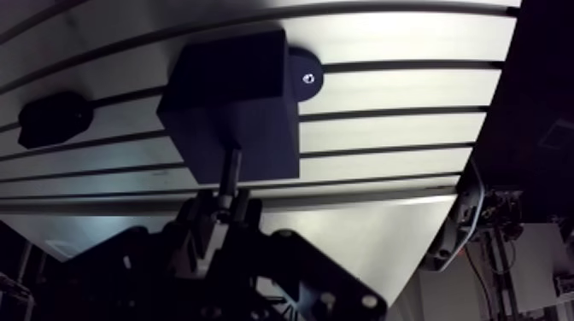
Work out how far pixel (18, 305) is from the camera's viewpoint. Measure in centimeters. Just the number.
290.9

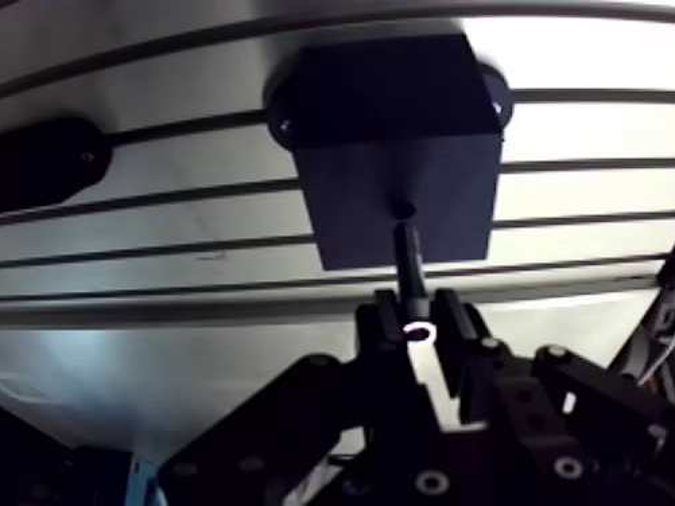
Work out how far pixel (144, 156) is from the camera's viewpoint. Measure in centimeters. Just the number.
27.1

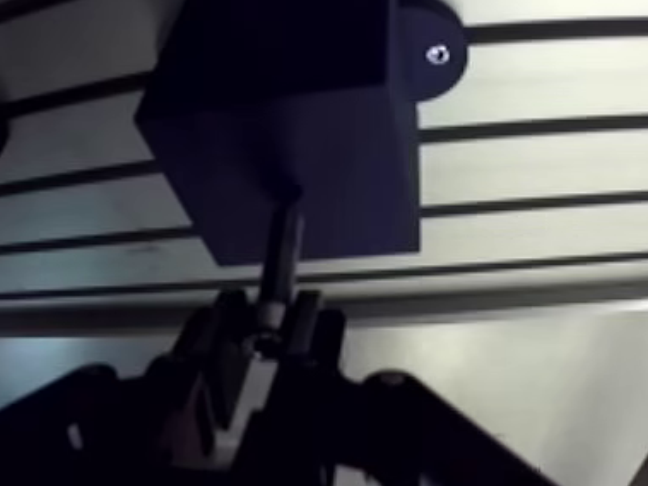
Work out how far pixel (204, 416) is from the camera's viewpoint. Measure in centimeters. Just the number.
13.7

